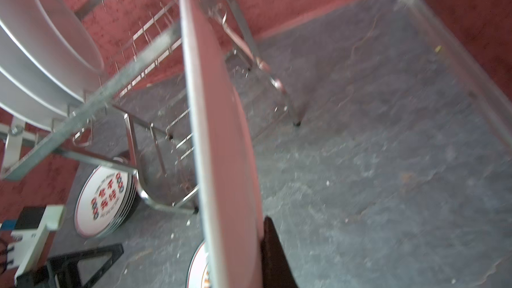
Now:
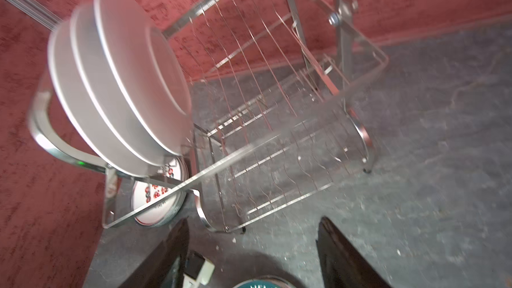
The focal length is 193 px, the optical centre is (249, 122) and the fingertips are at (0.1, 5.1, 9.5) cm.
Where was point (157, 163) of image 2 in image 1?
[61, 110]
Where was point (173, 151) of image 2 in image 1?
[76, 94]
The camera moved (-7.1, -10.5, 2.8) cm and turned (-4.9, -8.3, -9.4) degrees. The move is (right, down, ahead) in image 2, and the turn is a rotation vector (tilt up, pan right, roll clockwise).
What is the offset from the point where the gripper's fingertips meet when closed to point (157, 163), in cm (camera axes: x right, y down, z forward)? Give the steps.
In image 1: (61, 110)
Lens distortion: small
With the camera's turn undone = (61, 110) rotated by (4.9, 8.3, 9.4) degrees = (112, 70)
Shift in y = 70 - 163 = -93 px
Pixels from centre = 70 - 122 = -52 px
Depth = (focal length × move down - pixels from centre × move ahead) / shift = (193 × (-10.5) - (-52) × 2.8) / (-93) = (-2026.5 - (-145.6)) / (-93) = -1880.9 / (-93) = 20.2 cm
Right of the camera ≈ -9.7 cm
Down from the camera ≈ 4.0 cm
From the fingertips = (right, down, depth) - fingertips = (-9.7, 4.0, 20.2) - (0.1, 5.1, 9.5) = (-9.8, -1.1, 10.7) cm
If I closed now, would that point be between the fingertips? no
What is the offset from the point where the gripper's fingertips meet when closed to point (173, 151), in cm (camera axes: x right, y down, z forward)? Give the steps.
In image 1: (76, 94)
Lens distortion: small
With the camera's turn undone = (76, 94) rotated by (4.9, 8.3, 9.4) degrees = (125, 57)
Shift in y = 57 - 151 = -94 px
Pixels from centre = 57 - 122 = -65 px
Depth = (focal length × move down - pixels from centre × move ahead) / shift = (193 × (-10.5) - (-65) × 2.8) / (-94) = (-2026.5 - (-182)) / (-94) = -1844.5 / (-94) = 19.6 cm
Right of the camera ≈ -7.8 cm
Down from the camera ≈ 2.8 cm
From the fingertips = (right, down, depth) - fingertips = (-7.8, 2.8, 19.6) - (0.1, 5.1, 9.5) = (-7.9, -2.3, 10.1) cm
If I closed now, would that point be between the fingertips? no
